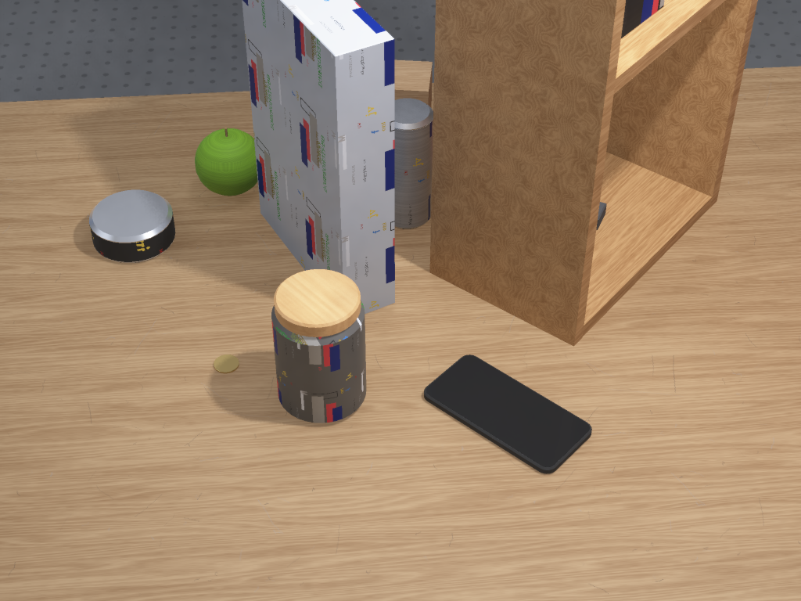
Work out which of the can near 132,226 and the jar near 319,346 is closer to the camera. The jar.
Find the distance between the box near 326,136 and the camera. About 1.18m.
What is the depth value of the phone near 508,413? About 1.21m.
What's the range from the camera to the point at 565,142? About 1.15m.
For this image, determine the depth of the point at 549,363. About 1.26m.
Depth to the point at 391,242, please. About 1.27m.
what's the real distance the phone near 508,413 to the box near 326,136 About 0.30m.
